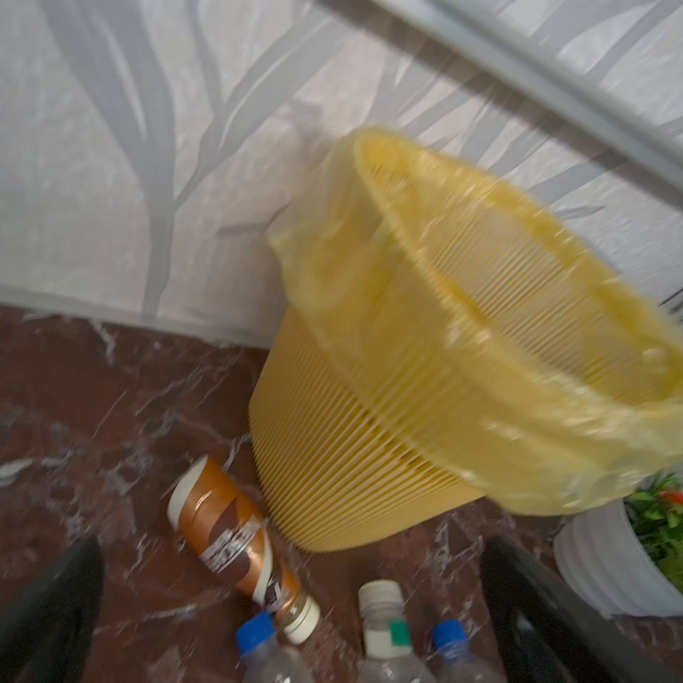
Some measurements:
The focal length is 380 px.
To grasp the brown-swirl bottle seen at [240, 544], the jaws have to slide left.
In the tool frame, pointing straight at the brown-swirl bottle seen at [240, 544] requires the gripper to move down.
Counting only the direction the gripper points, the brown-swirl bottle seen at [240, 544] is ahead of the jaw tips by 6.0 in.
